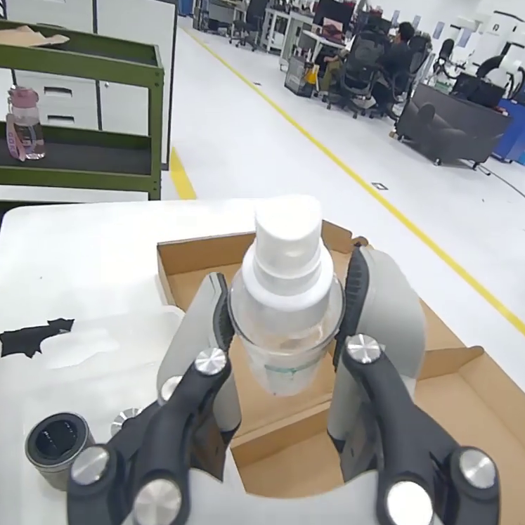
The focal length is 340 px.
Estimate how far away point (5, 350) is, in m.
0.325
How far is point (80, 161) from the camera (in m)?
1.093
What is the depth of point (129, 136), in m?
1.230
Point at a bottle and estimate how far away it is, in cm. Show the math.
Position in the image: (24, 125)
Edge pixels: (21, 87), (27, 159)
Size in pixels = √((27 − 21)² + (159 − 87)²) = 72 px
Real size ≈ 21.1 cm
Distance = focal length × real size / size in pixels = 340 × 21.1 / 72 = 99.6 cm
